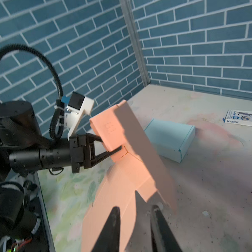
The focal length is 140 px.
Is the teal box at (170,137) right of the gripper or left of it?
right

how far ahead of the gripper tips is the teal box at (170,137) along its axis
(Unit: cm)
31.9

